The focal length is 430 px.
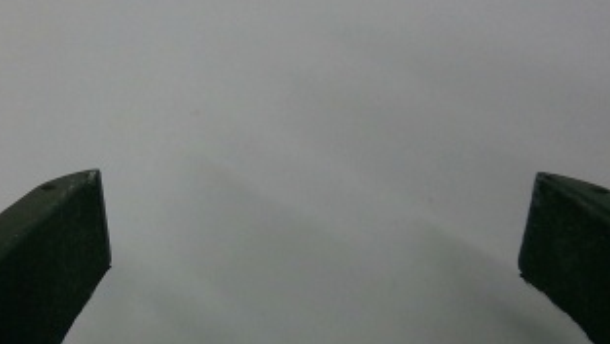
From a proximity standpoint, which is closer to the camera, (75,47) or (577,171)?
(577,171)

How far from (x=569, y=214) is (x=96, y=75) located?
15.0cm

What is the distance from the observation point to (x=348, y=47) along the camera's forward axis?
155mm

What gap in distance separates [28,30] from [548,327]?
20.5 cm

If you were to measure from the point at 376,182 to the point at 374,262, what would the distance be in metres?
0.02

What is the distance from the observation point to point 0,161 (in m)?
0.14

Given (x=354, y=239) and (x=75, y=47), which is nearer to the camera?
(x=354, y=239)

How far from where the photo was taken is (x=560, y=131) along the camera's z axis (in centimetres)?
13.9

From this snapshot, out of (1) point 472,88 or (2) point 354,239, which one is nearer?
(2) point 354,239

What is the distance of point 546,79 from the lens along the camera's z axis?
0.15 metres

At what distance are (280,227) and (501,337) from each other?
2.51 inches

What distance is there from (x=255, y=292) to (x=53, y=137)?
8.8 cm

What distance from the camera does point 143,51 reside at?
15.6 centimetres

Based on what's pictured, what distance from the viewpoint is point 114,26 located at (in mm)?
162

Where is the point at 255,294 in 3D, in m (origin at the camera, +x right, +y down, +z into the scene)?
(-0.014, 0.033, 0.117)

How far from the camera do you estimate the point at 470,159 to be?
0.14m

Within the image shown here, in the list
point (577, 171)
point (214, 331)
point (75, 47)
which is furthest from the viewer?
point (75, 47)

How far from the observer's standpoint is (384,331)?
0.11 meters

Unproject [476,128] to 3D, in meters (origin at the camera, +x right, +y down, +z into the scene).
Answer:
(0.054, -0.014, 0.140)

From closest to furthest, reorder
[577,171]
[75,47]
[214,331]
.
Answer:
[214,331] < [577,171] < [75,47]

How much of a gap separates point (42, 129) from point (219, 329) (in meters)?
0.09

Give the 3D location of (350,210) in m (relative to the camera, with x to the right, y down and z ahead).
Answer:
(0.013, 0.011, 0.127)

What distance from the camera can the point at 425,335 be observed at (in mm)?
113
